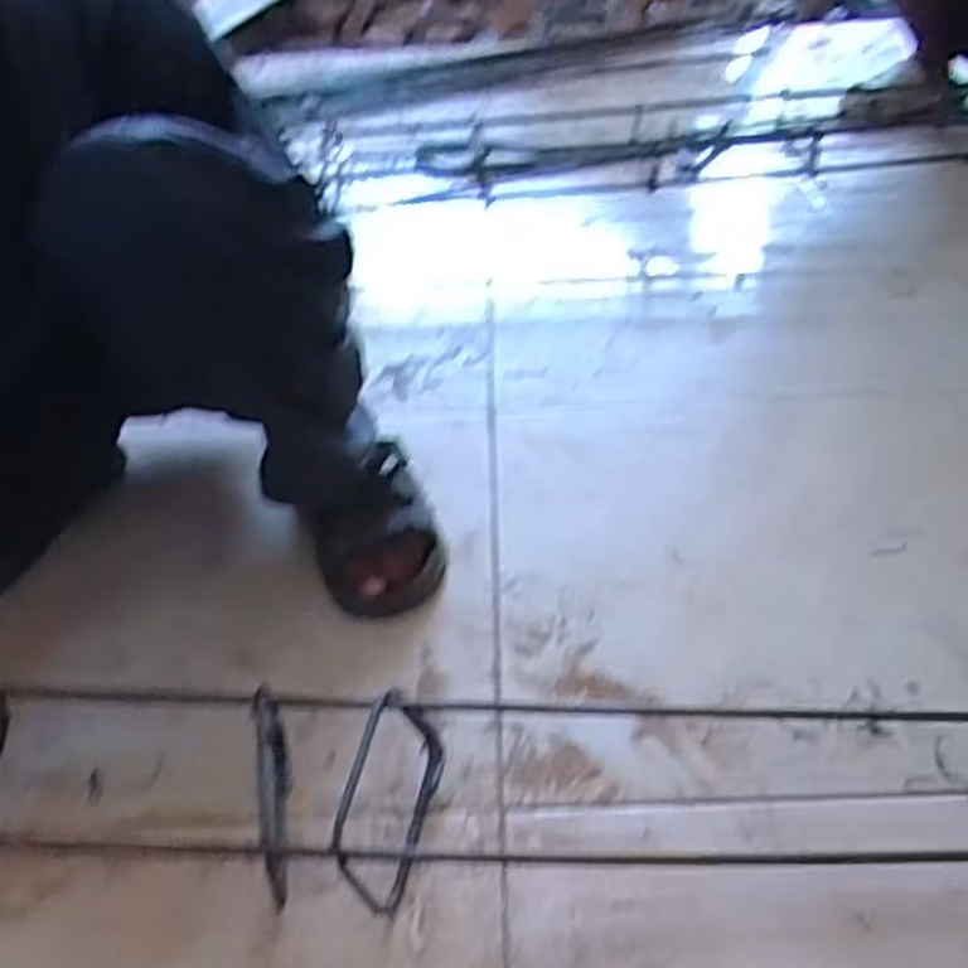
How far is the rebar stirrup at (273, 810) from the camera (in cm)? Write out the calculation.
Endpoints: (265, 685), (279, 909)
Physical span ~ 15.6 cm
Apparent span = sqrt((279 - 265)**2 + (909 - 685)**2) = 224 px
Focal length ~ 980 px
Distance from the camera = focal length * physical span / apparent span = 980 * 15.6 / 224 = 68.2 cm
